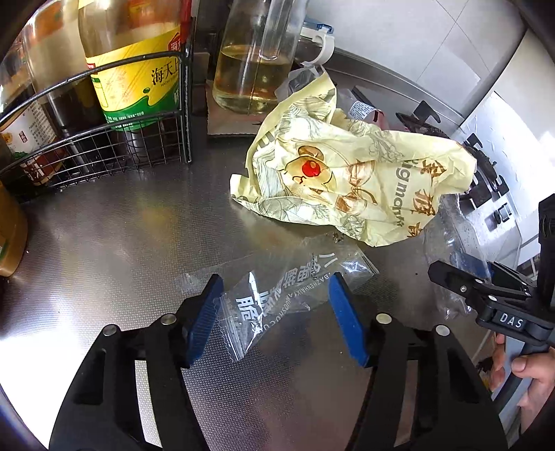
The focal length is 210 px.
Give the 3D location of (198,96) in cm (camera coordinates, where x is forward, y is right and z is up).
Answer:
(20.5, -9.3, 14.8)

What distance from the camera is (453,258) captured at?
0.19 meters

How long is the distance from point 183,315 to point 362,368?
12.7 cm

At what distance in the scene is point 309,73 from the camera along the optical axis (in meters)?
0.16

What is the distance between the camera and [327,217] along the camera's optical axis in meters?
0.14

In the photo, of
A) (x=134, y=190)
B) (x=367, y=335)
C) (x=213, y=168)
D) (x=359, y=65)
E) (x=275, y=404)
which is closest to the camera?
(x=367, y=335)

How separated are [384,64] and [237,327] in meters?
0.61

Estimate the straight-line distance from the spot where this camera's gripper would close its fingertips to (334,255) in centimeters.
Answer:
5.0

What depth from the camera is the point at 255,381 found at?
3.99 inches

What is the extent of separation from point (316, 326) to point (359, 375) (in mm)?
53

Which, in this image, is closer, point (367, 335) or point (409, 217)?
point (367, 335)

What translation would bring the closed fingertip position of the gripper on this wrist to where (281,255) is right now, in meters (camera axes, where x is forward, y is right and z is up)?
(0.014, 0.002, 0.013)

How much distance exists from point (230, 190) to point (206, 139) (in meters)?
0.06

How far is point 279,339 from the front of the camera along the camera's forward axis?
4.64 inches

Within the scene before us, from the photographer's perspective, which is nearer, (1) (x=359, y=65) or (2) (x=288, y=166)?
(2) (x=288, y=166)

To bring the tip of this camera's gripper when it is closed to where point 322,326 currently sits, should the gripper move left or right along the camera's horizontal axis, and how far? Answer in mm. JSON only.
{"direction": "right", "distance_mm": 30}

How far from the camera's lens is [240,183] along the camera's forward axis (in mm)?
149

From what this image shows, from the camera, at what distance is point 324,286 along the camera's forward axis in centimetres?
14.2

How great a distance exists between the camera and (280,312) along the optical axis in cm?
12.6

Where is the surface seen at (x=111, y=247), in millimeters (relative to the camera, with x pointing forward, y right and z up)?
(113, -115, -16)

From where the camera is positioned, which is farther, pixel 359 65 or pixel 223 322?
pixel 359 65

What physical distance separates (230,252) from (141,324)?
7.7 cm

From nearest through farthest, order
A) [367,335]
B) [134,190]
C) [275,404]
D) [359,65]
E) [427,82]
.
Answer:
1. [367,335]
2. [275,404]
3. [134,190]
4. [359,65]
5. [427,82]

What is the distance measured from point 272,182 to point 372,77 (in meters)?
0.48

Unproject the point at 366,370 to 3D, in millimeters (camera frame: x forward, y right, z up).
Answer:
(118, 64, -107)

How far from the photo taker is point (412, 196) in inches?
4.21

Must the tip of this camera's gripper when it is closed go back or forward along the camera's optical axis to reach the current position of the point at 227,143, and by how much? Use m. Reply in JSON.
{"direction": "forward", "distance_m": 0.049}
